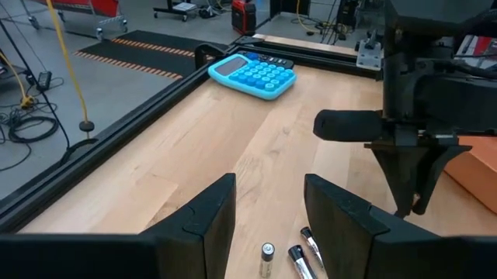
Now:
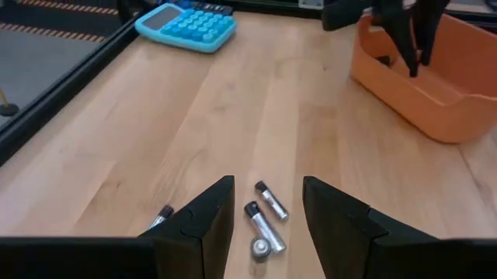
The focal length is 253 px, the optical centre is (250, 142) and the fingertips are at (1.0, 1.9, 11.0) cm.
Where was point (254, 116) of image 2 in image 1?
[305, 163]
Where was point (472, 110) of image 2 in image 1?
out of view
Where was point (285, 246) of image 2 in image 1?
out of view
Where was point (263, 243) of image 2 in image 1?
out of view
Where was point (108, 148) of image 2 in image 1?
[172, 173]
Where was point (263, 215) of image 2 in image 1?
[306, 261]
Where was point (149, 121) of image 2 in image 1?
[209, 154]
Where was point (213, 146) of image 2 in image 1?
[265, 185]
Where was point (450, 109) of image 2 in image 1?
out of view
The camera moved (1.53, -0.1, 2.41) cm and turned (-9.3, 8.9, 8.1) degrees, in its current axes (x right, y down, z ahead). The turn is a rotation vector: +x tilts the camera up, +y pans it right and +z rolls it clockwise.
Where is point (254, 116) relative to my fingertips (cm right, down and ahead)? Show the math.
Same point in image 1: (305, 163)
Lens distortion: small, but the shift is too small to rely on once the turn is undone
Depth by eye: about 32.0 cm
Right of the camera = (x - centre x) * depth / focal length = (254 - 250) * 32.0 / 253 = 0.5 cm
Down from the camera = (y - centre y) * depth / focal length = (116 - 142) * 32.0 / 253 = -3.3 cm
Offset = (right, down, depth) - fingertips = (0.5, -3.3, 32.0) - (1.0, 1.9, 11.0) = (-0.5, -5.2, 21.0) cm
Would the fingertips close on that exact spot? no
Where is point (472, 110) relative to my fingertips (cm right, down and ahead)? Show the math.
Same point in image 1: out of view, so can't triangulate
Depth by eye: about 25.6 cm
Right of the camera: about 22.9 cm
Down from the camera: about -3.3 cm
Offset = (right, down, depth) - fingertips = (22.9, -3.3, 25.6) - (1.0, 1.9, 11.0) = (21.9, -5.2, 14.6) cm
Would the fingertips close on that exact spot? no
